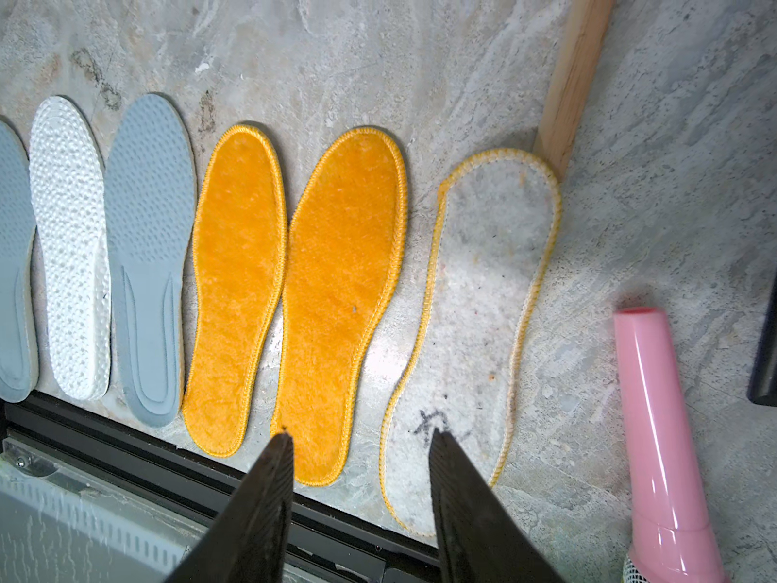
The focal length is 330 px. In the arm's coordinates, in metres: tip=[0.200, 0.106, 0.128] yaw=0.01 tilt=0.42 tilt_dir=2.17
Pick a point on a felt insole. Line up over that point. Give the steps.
Felt insole: pixel (482, 302)
Spot straight below the gripper: (405, 347)
Error right in the image ≈ 0.047 m
Error up in the image ≈ 0.031 m
Image right, in the arm's axes = (cos(yaw), sin(yaw)) = (cos(0.01), sin(0.01)) = (1.000, 0.010)
Image up, in the arm's axes = (-sin(yaw), cos(yaw)) = (-0.010, 1.000)
Move = error right · image right + error up · image up = 0.047 · (1.000, 0.010) + 0.031 · (-0.010, 1.000) = (0.047, 0.031) m
Target = tip + move = (0.200, 0.106) + (0.047, 0.031) = (0.247, 0.137) m
Distance to move = √(0.047² + 0.031²) = 0.056 m
Lined up before the move (within 0.02 m)? 0.056 ≥ 0.02, so no
